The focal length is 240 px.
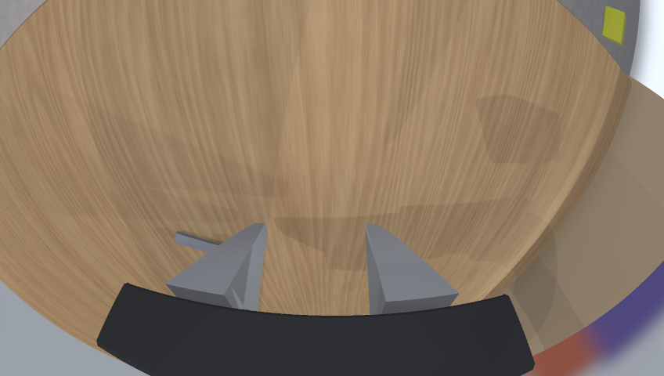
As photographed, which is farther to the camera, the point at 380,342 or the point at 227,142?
the point at 227,142

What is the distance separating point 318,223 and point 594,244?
22.74 inches

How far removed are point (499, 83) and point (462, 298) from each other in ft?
1.39

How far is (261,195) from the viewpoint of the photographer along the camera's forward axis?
116 mm

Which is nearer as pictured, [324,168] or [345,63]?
[345,63]

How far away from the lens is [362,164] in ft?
0.39

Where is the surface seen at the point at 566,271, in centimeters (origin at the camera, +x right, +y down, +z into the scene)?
(54.7, 19.4, 33.6)

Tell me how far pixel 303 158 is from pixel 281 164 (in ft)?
0.03

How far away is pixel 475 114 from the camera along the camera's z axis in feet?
0.38

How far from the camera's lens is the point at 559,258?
14.23 inches

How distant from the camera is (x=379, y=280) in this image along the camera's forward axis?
0.08 metres

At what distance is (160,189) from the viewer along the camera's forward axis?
0.10m

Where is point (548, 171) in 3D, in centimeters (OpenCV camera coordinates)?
(23.3, -1.7, 18.1)

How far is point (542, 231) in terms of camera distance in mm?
304

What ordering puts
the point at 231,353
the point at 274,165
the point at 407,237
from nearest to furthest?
1. the point at 231,353
2. the point at 274,165
3. the point at 407,237

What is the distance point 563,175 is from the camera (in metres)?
0.20

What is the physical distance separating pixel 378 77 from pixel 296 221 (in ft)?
0.29
